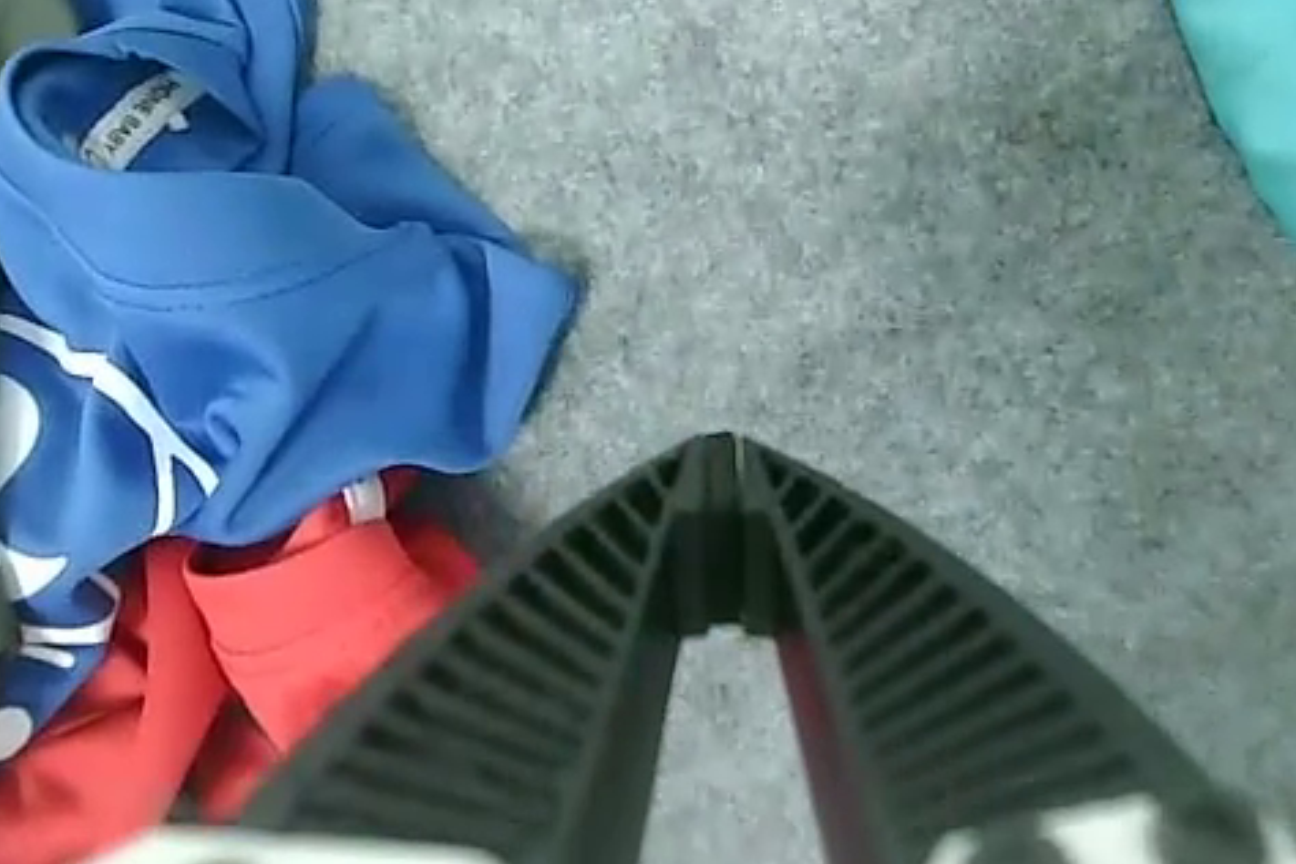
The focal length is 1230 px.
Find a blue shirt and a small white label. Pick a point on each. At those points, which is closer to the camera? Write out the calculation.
Blue shirt: at (263, 310), depth: about 22.7 cm
Small white label: at (154, 105), depth: about 27.4 cm
Compare the depths: 22.7 < 27.4
Closer to the camera: blue shirt
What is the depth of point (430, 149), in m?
0.293
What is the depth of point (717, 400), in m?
0.270
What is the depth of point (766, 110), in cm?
28.2
